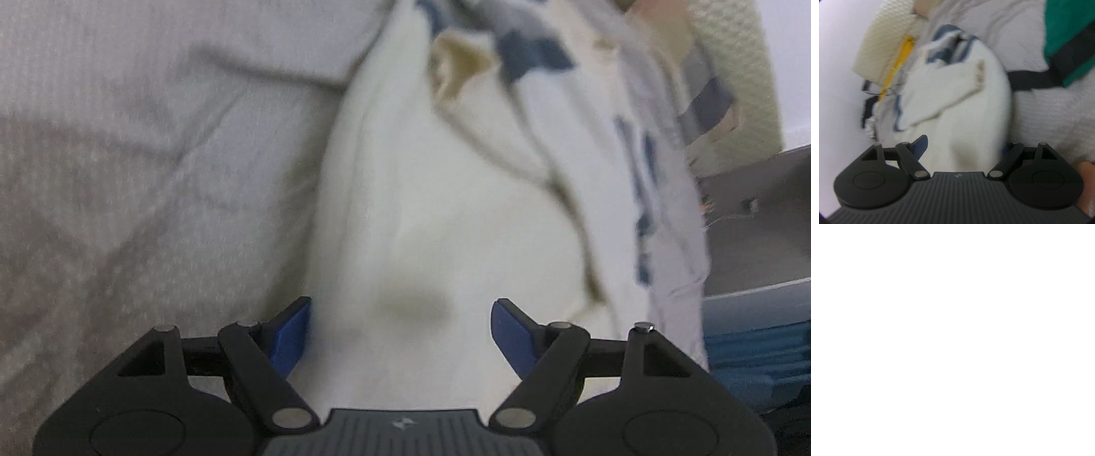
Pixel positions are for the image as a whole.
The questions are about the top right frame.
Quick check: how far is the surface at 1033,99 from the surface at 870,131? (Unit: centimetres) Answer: About 136.8 cm apart.
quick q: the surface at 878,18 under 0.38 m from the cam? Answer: no
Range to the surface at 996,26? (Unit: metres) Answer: 0.243 m or so.
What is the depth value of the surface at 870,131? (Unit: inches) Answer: I'd say 41.1 in.
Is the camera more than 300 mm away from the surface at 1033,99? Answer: no
